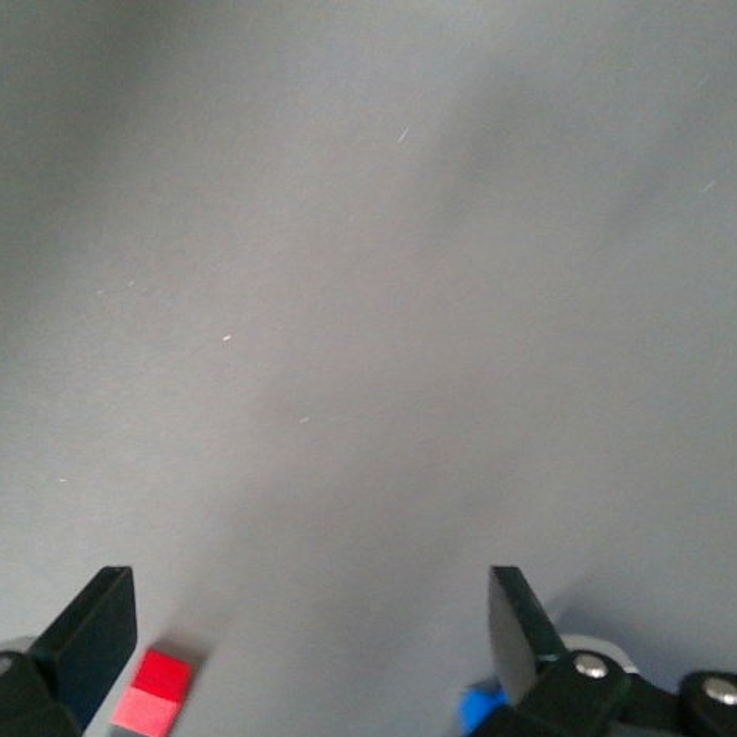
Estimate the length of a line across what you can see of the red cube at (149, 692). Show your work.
Physical size ~ 3.9 cm
Edges: (130, 683), (180, 708)
Size in the image = sqrt((180 - 130)**2 + (708 - 683)**2) = 56 px
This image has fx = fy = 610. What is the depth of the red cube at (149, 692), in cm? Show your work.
Depth = focal length * physical size / size in the image = 610 * 3.9 / 56 = 42.5 cm
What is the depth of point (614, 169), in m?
0.342
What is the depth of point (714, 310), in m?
0.368
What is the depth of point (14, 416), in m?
0.380
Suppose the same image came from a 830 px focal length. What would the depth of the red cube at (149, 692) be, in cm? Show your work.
Depth = focal length * physical size / size in the image = 830 * 3.9 / 56 = 57.8 cm
